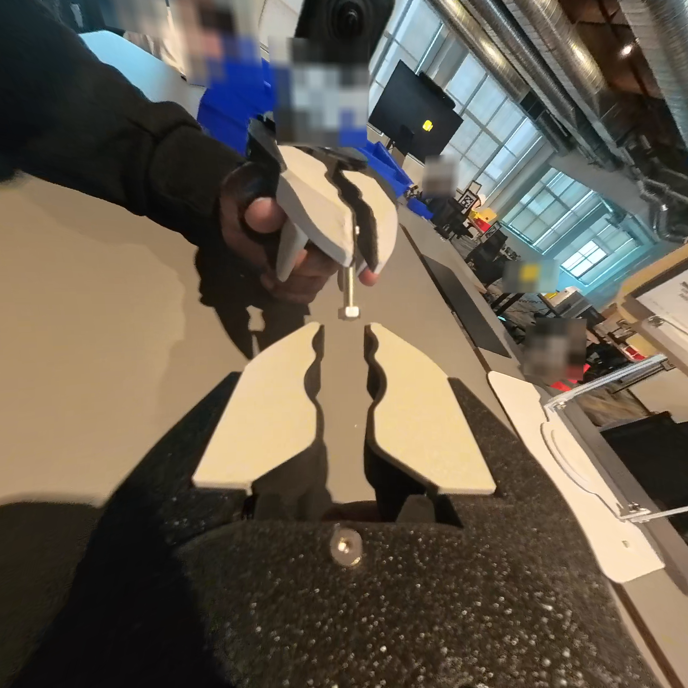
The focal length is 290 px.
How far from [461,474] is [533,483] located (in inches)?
0.59

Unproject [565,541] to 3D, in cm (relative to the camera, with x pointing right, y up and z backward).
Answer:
(4.1, -3.6, -5.3)

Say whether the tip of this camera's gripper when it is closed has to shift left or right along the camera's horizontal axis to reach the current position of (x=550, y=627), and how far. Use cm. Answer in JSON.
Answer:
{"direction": "right", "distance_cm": 2.9}

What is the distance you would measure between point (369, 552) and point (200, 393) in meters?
0.15

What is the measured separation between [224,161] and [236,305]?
114 mm

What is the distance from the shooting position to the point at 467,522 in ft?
0.18

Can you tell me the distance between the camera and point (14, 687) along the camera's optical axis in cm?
8.4

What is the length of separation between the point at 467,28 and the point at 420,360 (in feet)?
23.06

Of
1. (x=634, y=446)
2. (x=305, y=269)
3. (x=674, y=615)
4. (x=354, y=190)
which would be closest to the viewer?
(x=354, y=190)

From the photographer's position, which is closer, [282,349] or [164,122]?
[282,349]

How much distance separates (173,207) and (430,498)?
10.76 inches

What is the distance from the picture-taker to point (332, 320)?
0.933ft

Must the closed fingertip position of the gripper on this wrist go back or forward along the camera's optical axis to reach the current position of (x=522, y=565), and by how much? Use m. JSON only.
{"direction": "back", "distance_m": 0.097}

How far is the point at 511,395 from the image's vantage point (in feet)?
1.24

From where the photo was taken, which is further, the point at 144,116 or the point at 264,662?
the point at 144,116

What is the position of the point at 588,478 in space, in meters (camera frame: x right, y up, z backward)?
(0.280, -0.155, -0.331)

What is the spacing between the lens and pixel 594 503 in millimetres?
312

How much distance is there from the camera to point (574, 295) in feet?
11.46

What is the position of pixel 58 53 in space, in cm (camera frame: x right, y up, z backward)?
(-18.4, 18.7, -18.6)

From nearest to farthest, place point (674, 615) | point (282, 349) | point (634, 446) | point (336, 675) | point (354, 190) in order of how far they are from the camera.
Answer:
point (336, 675) < point (282, 349) < point (354, 190) < point (674, 615) < point (634, 446)

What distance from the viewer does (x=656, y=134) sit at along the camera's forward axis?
4202 mm

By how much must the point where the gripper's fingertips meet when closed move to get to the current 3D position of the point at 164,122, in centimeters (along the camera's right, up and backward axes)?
(-13.5, 15.6, -7.4)

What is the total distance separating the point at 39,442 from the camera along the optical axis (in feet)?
0.40

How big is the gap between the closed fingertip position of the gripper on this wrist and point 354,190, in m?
0.08

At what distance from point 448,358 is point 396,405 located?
0.30 metres

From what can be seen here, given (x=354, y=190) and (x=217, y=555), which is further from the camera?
(x=354, y=190)

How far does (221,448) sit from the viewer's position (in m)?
0.07
